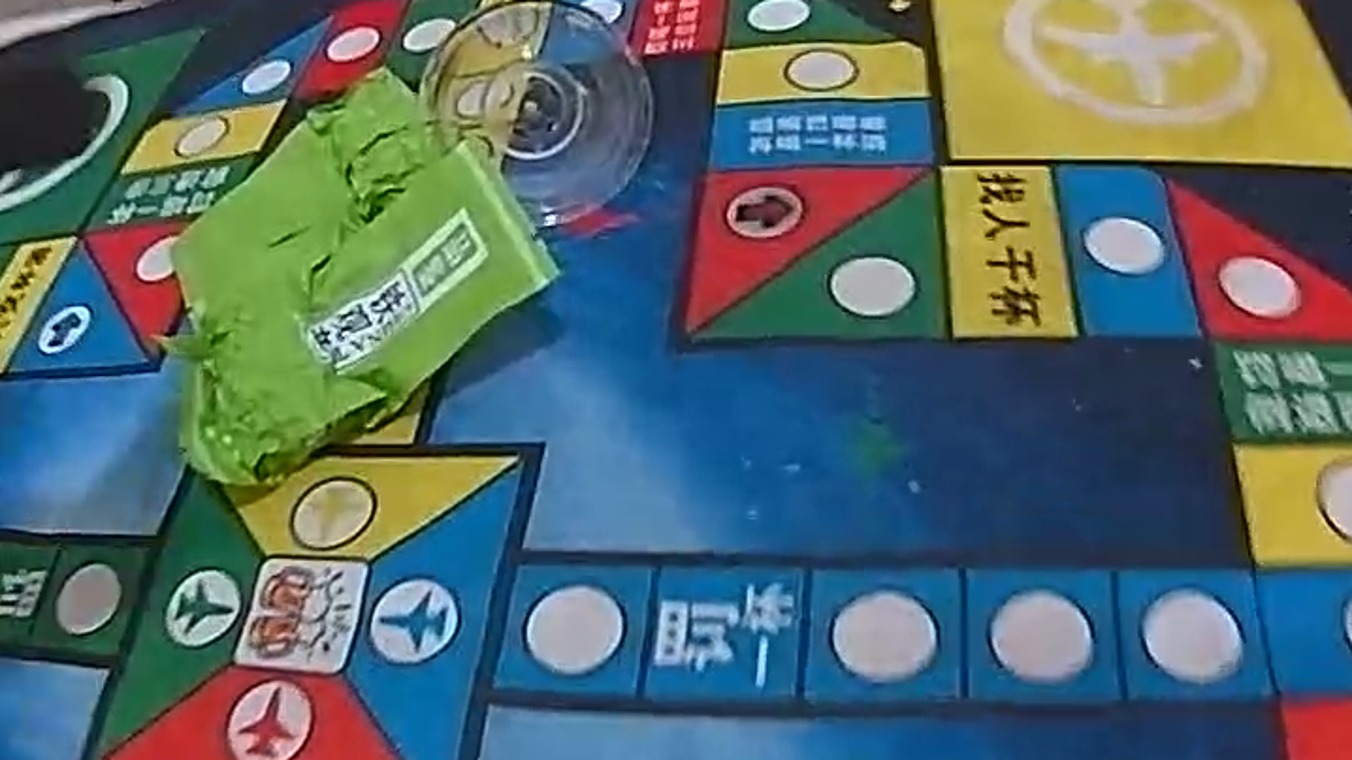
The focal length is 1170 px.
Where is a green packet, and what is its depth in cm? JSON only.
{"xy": [354, 262], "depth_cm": 28.5}
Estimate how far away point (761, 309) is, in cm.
27.0
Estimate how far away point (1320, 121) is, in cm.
27.6
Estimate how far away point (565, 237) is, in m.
0.299
